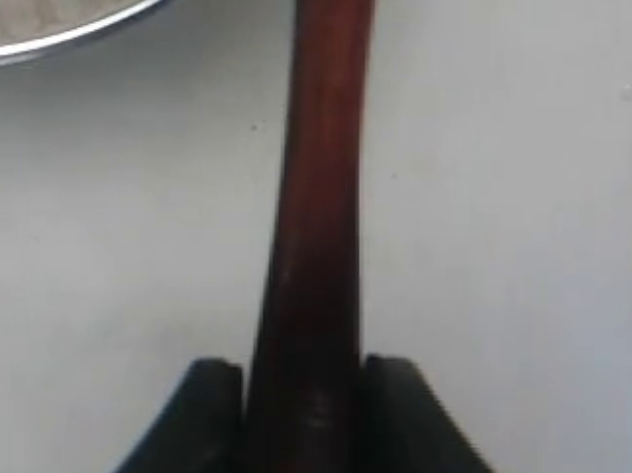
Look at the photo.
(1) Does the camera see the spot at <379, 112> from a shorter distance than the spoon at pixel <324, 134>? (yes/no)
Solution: No.
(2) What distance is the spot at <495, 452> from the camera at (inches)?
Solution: About 15.7 inches.
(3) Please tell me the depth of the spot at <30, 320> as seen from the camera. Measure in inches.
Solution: About 11.2 inches.
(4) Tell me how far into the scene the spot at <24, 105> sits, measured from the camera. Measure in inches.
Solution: About 9.3 inches.
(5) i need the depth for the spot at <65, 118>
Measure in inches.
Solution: About 9.5 inches.
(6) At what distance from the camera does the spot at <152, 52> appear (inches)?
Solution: About 9.2 inches.
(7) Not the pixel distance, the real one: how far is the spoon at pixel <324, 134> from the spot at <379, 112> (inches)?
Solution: About 6.6 inches.
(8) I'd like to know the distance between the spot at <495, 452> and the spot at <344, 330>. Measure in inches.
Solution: About 12.3 inches.
